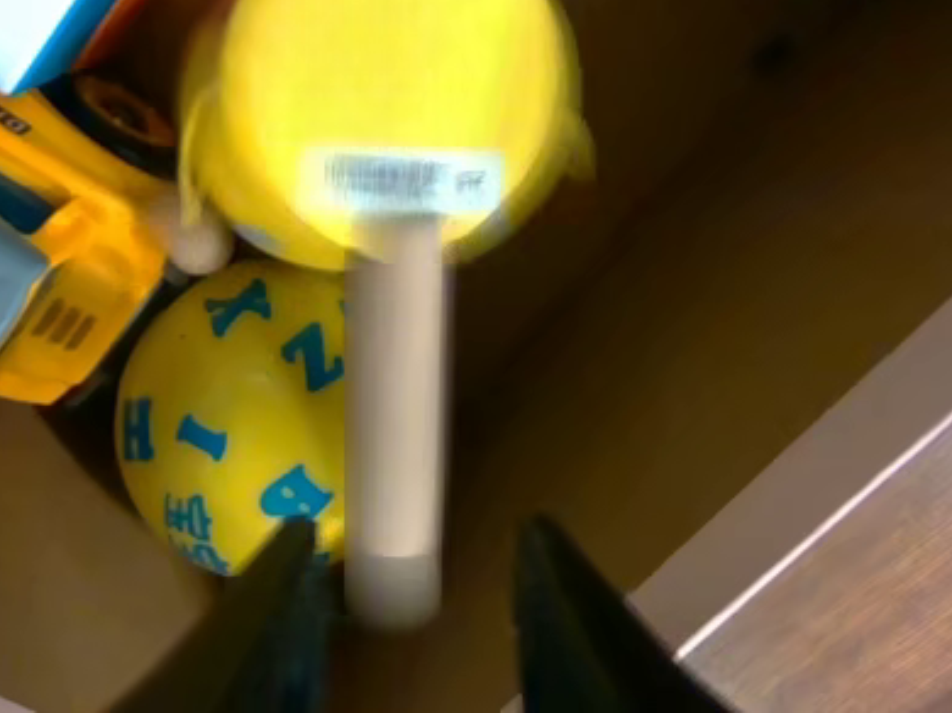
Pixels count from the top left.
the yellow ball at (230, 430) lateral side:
left
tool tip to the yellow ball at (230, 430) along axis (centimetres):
4.0
